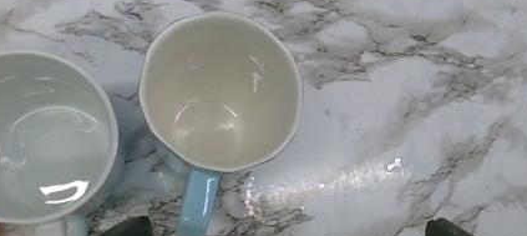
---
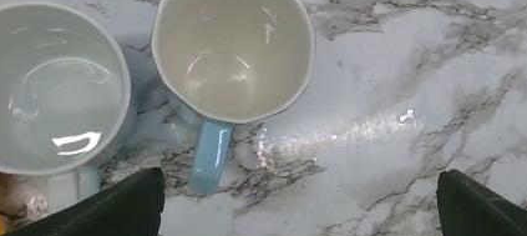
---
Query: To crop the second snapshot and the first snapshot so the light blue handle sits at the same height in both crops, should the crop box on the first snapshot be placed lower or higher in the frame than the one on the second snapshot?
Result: Lower.
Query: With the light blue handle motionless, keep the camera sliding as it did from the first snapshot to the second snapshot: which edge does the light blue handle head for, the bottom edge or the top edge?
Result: The top edge.
